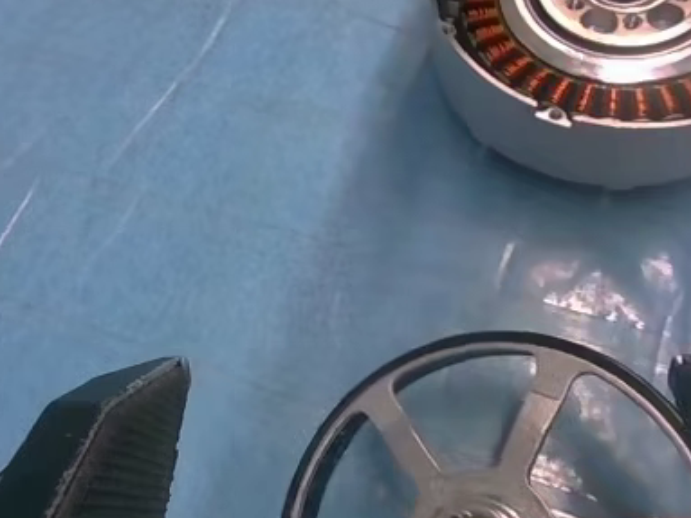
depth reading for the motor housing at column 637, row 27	6.5 inches
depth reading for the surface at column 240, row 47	8.5 inches
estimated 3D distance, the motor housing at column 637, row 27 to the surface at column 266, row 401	4.8 inches
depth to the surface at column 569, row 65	6.5 inches
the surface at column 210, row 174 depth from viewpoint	7.8 inches
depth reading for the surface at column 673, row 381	3.9 inches
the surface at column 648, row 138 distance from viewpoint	6.0 inches
